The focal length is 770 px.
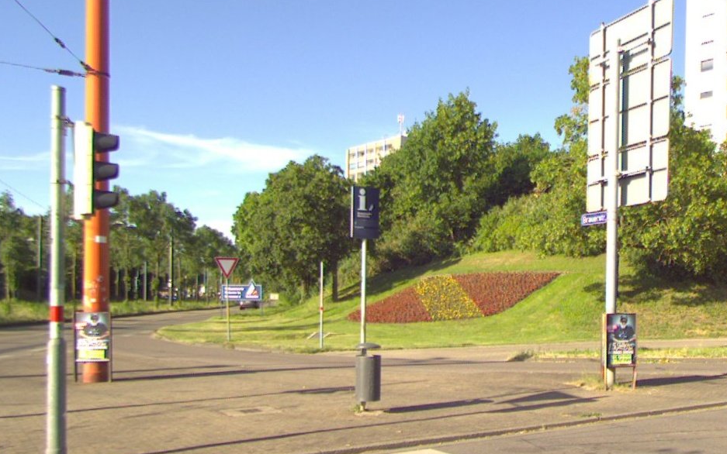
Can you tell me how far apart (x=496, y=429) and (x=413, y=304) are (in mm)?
29122

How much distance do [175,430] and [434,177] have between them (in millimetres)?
39968

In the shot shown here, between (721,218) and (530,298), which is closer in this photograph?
(721,218)

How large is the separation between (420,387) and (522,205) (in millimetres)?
34630

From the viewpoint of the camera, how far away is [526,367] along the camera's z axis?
16520 millimetres

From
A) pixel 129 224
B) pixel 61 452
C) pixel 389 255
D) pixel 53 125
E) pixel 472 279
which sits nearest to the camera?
pixel 53 125

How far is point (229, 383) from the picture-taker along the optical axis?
14.1 metres

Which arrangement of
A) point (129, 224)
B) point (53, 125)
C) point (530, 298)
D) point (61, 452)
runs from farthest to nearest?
point (129, 224), point (530, 298), point (61, 452), point (53, 125)

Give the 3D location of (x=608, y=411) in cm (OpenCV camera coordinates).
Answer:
(330, 237, 989)

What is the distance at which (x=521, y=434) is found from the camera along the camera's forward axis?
863 cm

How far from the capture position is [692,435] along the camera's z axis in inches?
317

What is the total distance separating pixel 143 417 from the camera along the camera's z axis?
10456 millimetres

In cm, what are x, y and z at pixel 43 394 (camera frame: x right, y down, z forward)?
(-509, 262, 1298)

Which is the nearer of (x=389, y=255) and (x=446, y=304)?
(x=446, y=304)

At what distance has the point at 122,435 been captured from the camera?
909 cm

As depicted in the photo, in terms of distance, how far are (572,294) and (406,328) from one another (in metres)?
8.35

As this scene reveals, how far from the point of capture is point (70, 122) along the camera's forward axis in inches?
308

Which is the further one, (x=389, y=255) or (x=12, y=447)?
(x=389, y=255)

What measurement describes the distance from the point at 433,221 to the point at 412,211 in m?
8.48

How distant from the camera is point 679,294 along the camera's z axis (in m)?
33.5

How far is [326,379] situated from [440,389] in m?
2.90

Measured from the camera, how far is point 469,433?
28.3 ft

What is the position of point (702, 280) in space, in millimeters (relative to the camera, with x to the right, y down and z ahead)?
(16256, 2373, 35145)
